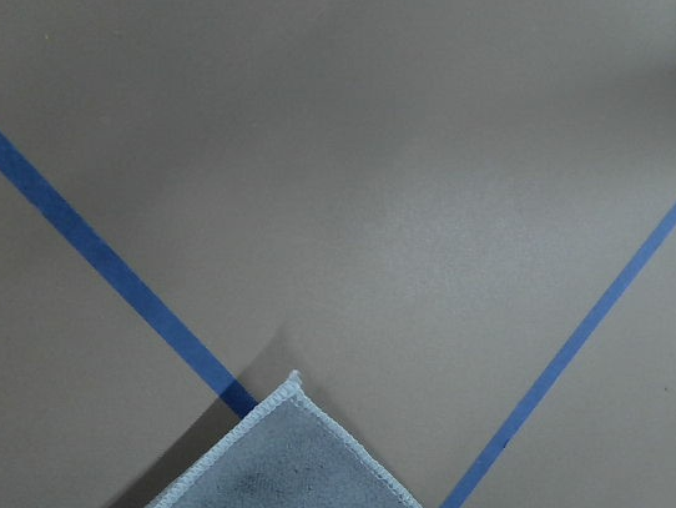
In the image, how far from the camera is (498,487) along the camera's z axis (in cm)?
30.6

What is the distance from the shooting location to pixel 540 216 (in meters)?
0.322

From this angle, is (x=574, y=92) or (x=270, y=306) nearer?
(x=270, y=306)

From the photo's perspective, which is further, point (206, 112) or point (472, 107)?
point (472, 107)

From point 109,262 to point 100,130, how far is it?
0.053 metres

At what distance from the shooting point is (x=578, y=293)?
33.2 centimetres

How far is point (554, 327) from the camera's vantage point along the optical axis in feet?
1.065

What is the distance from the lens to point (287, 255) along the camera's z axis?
26.4 cm

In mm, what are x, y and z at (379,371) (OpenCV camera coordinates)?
(20, 57, 280)

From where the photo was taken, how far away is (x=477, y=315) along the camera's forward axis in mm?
304

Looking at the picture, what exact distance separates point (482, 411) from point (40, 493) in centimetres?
20.9

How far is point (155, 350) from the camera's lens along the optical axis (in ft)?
0.784

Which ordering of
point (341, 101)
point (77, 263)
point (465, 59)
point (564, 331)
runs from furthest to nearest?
point (564, 331) > point (465, 59) > point (341, 101) > point (77, 263)

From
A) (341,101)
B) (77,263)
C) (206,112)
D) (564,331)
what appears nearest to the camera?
(77,263)

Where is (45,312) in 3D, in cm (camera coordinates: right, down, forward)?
(-11.4, 2.3, 22.3)

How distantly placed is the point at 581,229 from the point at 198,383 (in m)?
0.228

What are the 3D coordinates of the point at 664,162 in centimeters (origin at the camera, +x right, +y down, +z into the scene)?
(20.1, -5.6, 36.2)

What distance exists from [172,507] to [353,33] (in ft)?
0.749

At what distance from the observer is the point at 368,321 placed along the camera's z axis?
0.916 ft

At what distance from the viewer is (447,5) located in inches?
11.86

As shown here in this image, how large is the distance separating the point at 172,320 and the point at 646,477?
0.980ft

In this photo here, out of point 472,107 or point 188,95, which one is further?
point 472,107

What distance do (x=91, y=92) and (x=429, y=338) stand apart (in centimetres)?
19.0
